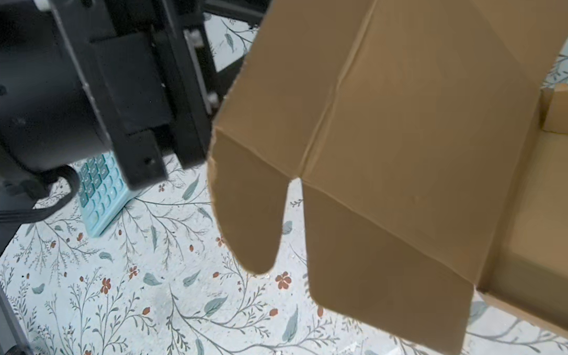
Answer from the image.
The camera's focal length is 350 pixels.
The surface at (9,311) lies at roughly 552 millimetres from the camera.
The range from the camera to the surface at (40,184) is 138 millimetres.
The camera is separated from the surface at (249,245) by 132 millimetres.
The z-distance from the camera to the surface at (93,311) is 467 millimetres.
